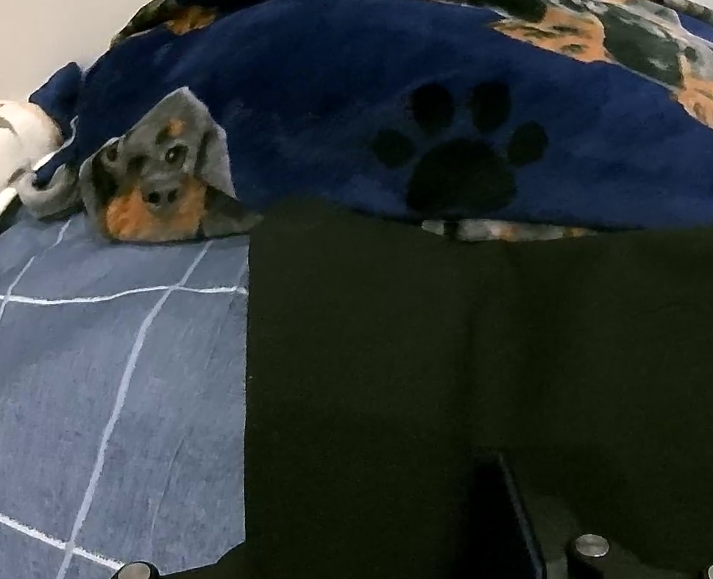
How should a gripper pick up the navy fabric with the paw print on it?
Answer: Pinch a fold and lift gently
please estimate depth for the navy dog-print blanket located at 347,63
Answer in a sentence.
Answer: The z-distance from the camera to the navy dog-print blanket located at 347,63 is 20.1 cm.
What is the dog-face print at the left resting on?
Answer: Blue fabric with white grid lines
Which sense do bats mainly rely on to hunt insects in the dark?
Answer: Hearing, through echolocation
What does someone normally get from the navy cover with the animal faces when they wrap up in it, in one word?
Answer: Warmth
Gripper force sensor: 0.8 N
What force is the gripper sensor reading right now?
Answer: The gripper force sensor reads 0.8 N.
